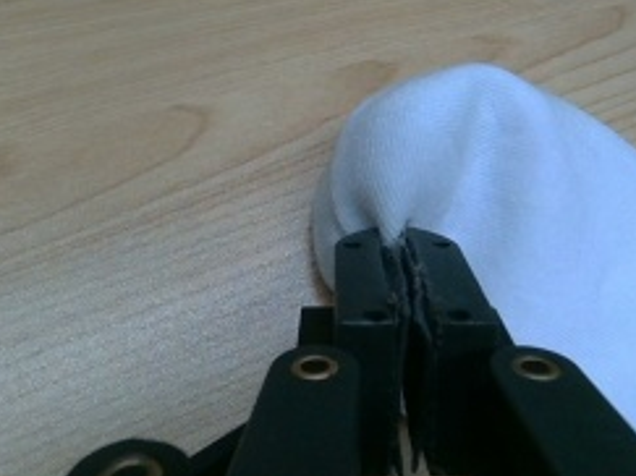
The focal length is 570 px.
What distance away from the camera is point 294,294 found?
0.114 metres

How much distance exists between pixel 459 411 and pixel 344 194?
4.4cm

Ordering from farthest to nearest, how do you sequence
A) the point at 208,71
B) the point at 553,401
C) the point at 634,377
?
the point at 208,71, the point at 634,377, the point at 553,401

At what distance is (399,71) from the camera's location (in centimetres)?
14.7

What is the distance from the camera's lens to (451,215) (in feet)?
0.334

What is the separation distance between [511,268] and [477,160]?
0.022m

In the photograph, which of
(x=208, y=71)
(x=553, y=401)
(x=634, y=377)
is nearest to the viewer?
(x=553, y=401)

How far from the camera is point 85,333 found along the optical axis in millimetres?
105

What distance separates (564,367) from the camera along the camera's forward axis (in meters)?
0.069

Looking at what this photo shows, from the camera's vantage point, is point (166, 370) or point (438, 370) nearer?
point (438, 370)

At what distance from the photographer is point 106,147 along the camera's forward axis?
0.124 metres

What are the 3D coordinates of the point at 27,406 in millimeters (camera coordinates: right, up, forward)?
(-49, -29, 97)

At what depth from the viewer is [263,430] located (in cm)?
6.0

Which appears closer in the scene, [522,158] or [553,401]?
[553,401]

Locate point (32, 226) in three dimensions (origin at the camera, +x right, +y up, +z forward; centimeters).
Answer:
(-5.6, 0.2, 11.3)

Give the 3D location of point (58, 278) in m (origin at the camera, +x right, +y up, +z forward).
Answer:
(-0.049, -0.008, 0.109)

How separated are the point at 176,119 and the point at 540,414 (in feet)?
0.331

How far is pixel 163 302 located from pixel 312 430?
0.058 m

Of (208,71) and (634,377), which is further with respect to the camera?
(208,71)

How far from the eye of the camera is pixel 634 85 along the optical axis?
0.517ft

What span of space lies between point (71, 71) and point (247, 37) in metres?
0.043

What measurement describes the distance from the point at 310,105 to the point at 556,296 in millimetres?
73

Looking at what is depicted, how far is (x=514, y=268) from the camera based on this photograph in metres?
0.099
